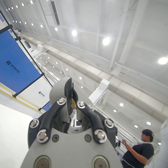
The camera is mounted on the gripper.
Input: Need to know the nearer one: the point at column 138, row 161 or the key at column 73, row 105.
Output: key at column 73, row 105
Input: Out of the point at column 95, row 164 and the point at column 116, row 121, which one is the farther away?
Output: point at column 116, row 121
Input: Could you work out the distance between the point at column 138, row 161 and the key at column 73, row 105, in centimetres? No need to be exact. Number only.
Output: 147
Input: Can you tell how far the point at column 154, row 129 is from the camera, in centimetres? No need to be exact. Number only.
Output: 431
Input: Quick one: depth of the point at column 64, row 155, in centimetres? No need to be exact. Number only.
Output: 6
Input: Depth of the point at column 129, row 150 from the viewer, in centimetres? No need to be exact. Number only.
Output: 114
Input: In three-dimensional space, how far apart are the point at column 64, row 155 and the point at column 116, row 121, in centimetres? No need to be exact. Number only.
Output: 733
